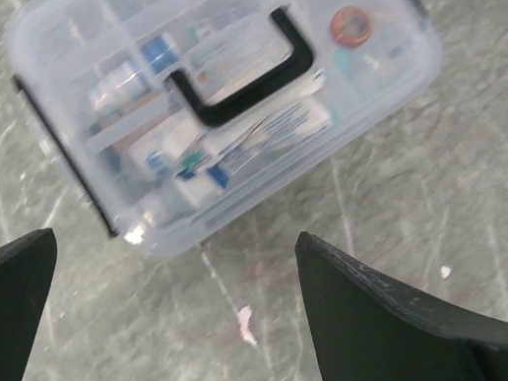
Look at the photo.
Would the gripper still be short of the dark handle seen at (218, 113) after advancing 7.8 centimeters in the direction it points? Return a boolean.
true
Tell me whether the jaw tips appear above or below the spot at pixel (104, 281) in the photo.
The jaw tips appear above the spot at pixel (104, 281) in the photo.
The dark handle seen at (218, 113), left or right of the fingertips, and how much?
Estimate: 0.8 inches right.
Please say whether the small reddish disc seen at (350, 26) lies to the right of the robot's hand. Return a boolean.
true
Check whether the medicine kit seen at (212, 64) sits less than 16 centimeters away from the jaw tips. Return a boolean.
true
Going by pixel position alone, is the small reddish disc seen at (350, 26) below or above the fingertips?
In the camera image, the small reddish disc seen at (350, 26) is above the fingertips.
